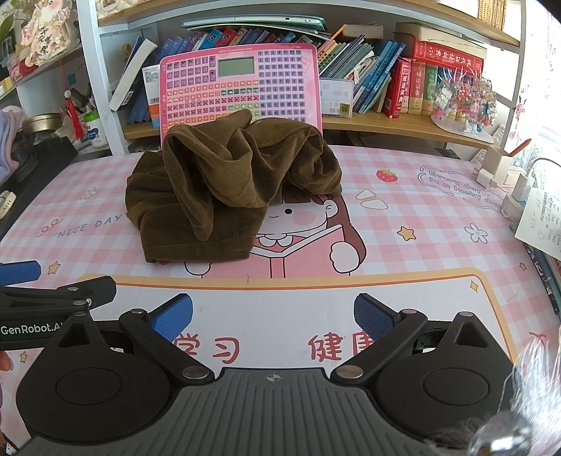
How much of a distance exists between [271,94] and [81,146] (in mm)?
560

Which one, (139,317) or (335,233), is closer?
(139,317)

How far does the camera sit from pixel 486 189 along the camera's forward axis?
14.88 inches

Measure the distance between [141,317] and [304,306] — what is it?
179mm

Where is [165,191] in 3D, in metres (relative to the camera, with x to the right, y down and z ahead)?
(-0.143, -0.058, 0.332)

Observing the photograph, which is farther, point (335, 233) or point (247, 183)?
point (335, 233)

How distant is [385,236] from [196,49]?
0.513 meters

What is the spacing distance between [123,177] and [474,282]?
0.589 metres

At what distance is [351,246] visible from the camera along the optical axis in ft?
0.962

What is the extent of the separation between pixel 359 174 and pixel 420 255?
0.182 metres

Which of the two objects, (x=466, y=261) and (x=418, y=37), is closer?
(x=466, y=261)

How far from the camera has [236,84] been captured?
438mm

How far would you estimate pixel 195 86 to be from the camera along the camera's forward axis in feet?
1.432

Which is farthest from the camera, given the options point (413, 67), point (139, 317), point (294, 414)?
point (413, 67)

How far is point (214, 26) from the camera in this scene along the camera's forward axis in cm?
39.6

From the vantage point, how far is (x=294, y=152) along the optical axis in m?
0.270

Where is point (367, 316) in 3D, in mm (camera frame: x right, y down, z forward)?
(45, 38, 112)

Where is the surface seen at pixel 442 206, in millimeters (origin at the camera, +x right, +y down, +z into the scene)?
(265, -43, 343)

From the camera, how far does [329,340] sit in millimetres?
214

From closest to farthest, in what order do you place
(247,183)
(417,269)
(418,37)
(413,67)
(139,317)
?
1. (139,317)
2. (247,183)
3. (417,269)
4. (418,37)
5. (413,67)

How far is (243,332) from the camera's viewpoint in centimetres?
22.3

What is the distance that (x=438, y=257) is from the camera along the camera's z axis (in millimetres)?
271

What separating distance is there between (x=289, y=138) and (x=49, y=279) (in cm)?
37.0
